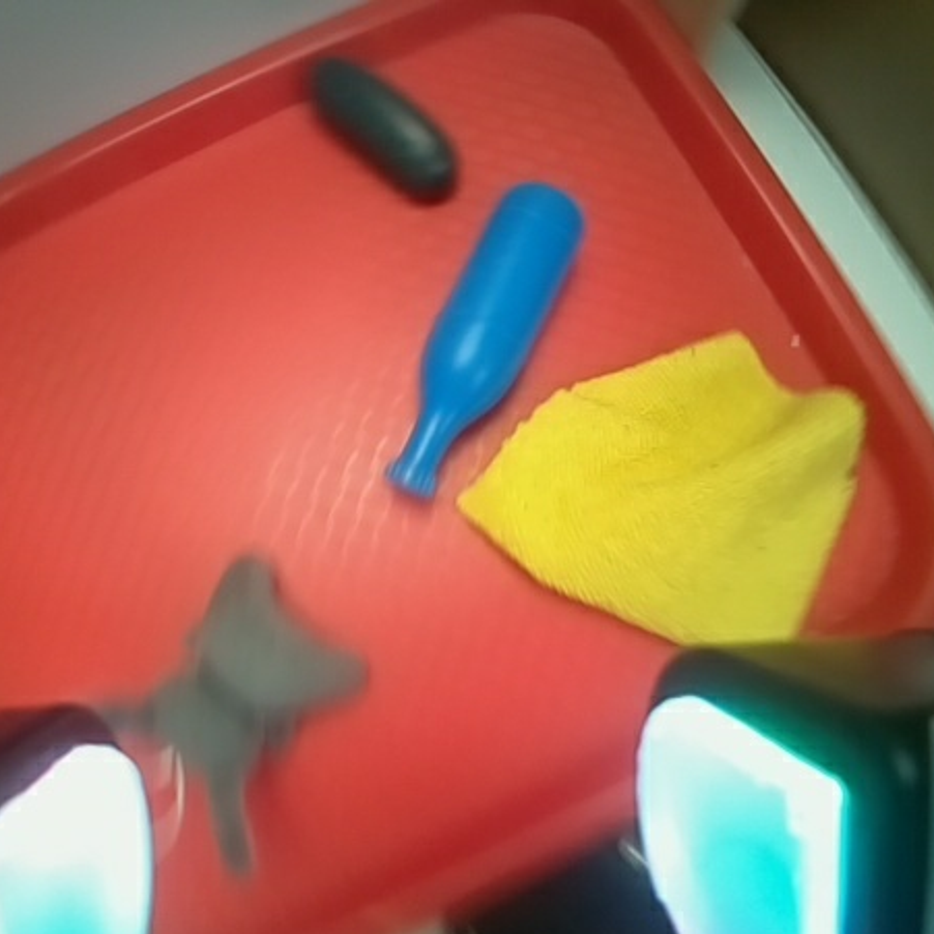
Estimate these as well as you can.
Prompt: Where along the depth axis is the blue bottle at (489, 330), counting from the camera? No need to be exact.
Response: Looks like 23 cm.

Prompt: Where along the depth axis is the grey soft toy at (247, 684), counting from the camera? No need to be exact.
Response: Looks like 21 cm.

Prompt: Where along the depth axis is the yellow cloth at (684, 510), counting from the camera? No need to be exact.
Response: Looks like 21 cm.

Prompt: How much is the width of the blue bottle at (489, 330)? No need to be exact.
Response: roughly 3 cm

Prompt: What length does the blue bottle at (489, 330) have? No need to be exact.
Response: It's 12 cm long.

